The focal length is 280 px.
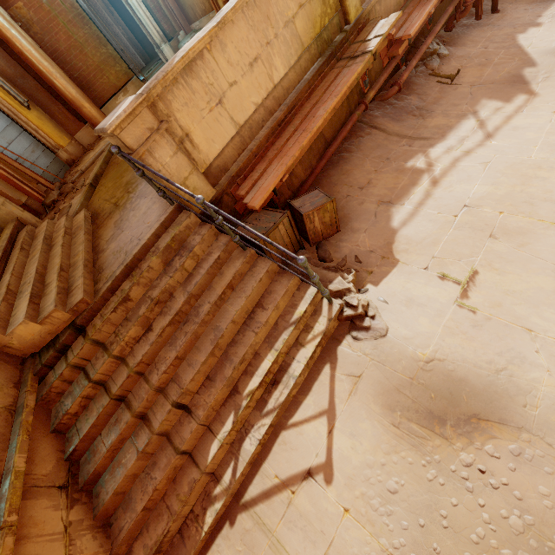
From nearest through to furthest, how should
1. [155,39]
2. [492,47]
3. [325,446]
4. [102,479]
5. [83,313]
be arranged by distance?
[325,446]
[102,479]
[83,313]
[492,47]
[155,39]

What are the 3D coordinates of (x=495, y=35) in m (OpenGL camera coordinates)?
(5.63, 6.23, -7.16)

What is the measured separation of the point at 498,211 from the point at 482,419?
9.52 ft

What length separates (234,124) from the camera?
428 cm

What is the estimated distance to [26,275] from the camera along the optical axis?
4160 millimetres

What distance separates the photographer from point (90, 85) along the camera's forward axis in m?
8.49

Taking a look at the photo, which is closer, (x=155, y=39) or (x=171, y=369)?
(x=171, y=369)

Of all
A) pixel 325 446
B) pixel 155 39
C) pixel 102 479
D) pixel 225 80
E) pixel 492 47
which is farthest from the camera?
pixel 155 39

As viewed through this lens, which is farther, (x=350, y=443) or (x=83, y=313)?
(x=83, y=313)

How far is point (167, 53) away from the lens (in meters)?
9.90

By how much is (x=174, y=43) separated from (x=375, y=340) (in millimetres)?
12073

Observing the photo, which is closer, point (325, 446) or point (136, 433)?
point (325, 446)

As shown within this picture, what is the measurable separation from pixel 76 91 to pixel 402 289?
9.96m

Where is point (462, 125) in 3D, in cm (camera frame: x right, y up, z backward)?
(367, 302, -550)

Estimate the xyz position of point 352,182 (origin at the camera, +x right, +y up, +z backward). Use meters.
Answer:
(1.43, 1.81, -5.29)

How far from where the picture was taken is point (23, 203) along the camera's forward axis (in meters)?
6.51

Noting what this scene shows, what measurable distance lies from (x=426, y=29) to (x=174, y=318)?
30.7 ft

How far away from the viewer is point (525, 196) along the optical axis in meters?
3.97

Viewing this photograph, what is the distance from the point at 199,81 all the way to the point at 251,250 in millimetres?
2375

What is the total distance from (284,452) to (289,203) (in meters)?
3.50

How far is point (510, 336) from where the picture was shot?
9.87 feet

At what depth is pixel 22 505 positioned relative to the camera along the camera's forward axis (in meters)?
2.56

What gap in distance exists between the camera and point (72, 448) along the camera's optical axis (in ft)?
10.3
